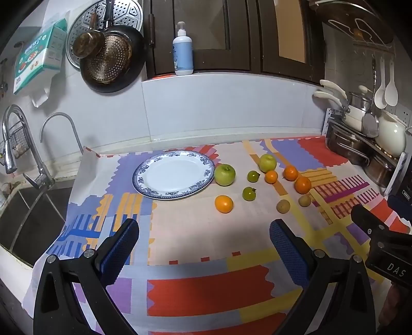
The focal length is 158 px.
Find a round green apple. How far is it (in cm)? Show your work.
Position in the image: (224, 174)
Endpoints: (225, 163), (225, 186)
Size in pixels = 186 - 163 = 23 px
True size ~ 5.0 cm
Depth = focal length * true size / size in pixels = 158 * 5.0 / 23 = 34.3 cm
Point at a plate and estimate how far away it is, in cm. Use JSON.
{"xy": [144, 178], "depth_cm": 39.7}
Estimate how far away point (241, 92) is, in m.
0.451
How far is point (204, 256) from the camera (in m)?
0.226
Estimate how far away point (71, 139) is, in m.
0.441
